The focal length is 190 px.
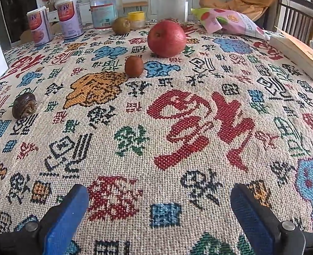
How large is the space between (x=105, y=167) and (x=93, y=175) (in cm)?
1.4

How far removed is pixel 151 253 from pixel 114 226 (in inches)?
1.37

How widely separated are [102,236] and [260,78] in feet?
0.98

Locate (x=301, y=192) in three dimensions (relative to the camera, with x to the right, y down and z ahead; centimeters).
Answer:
(13.7, 6.0, 13.2)

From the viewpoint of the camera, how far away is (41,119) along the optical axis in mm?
220

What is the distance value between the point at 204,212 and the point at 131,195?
0.06 meters

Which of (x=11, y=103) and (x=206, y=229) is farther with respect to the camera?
(x=11, y=103)

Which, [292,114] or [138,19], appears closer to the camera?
[292,114]

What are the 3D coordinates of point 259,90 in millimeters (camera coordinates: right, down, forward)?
(149, -55, 244)

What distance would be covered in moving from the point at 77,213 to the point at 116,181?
6.7 centimetres

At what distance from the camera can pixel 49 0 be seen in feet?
7.21

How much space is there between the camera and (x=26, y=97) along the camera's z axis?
211mm

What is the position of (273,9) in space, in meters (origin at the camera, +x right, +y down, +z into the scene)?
(1.404, -1.436, 1.646)

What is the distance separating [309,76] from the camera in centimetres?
29.0

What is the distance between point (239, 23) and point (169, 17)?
18.7cm

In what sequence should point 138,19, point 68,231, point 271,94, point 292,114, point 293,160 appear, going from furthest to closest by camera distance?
point 138,19 → point 271,94 → point 292,114 → point 293,160 → point 68,231

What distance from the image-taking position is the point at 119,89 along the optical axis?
250 mm

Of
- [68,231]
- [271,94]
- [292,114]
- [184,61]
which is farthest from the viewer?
[184,61]

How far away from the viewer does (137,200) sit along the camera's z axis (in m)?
0.14

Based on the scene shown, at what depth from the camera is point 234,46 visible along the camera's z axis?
374 millimetres

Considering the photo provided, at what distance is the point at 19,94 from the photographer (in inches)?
10.77

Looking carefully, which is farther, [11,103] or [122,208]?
[11,103]

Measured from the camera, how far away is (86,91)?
0.25 metres
